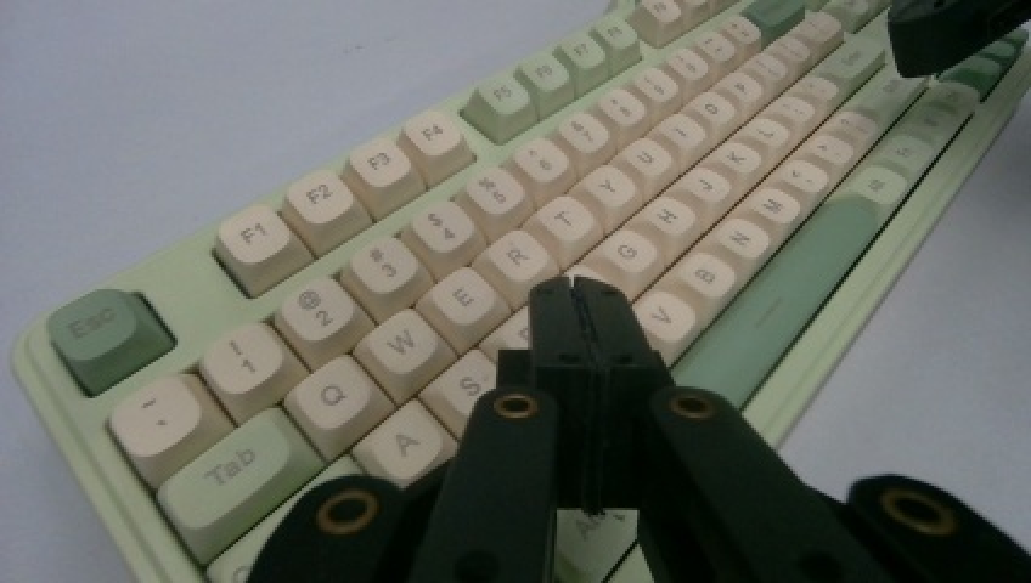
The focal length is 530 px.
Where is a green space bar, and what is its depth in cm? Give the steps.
Location: (728, 360)
Edges: (757, 277), (807, 322)
Size in pixels = sqrt((807 - 757)^2 + (322 - 277)^2) = 67 px
Real size ≈ 1.7 cm
Distance from the camera = focal length * real size / size in pixels = 530 * 1.7 / 67 = 13.4 cm
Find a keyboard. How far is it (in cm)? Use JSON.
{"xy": [703, 159], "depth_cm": 17.6}
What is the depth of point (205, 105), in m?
0.214
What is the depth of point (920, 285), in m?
0.181
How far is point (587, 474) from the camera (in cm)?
7.6
